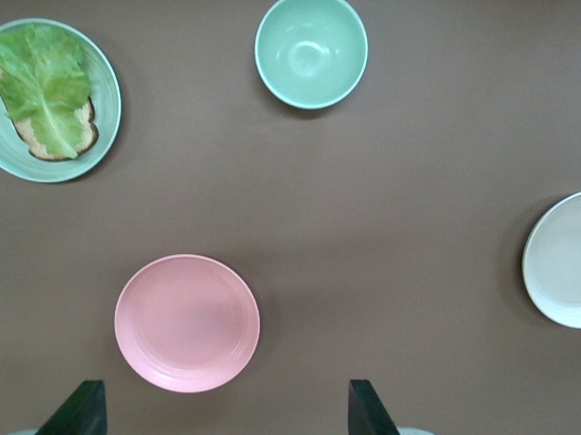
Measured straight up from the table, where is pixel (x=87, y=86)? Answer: approximately 0.016 m
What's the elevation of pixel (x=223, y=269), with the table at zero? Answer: approximately 0.015 m
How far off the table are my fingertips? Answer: approximately 0.412 m
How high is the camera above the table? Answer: approximately 0.565 m
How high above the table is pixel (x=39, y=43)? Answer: approximately 0.026 m
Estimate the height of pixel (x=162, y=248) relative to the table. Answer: approximately 0.000 m
